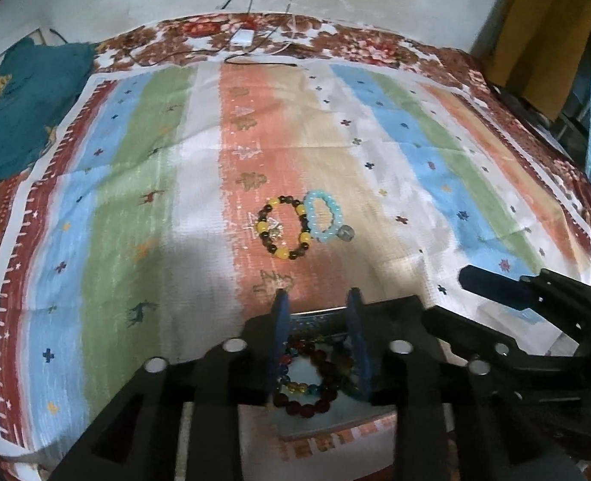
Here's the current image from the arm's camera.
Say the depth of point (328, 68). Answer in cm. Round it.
62 cm

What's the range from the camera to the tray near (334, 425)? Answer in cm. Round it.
19 cm

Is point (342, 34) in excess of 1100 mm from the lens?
No

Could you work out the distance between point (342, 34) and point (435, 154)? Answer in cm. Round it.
67 cm

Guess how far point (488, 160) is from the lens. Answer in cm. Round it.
51 cm

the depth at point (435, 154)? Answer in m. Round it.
0.46 m

